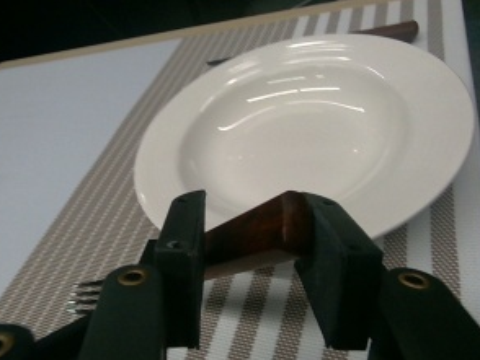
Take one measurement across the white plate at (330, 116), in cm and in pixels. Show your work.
Actual size: about 21.1 cm
Edge pixels: (149, 125), (471, 141)
Size in pixels = sqrt((471 - 149)^2 + (141 - 125)^2) = 322 px
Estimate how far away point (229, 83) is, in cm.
29.6
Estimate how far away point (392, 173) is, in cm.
19.4
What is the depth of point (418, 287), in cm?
6.7
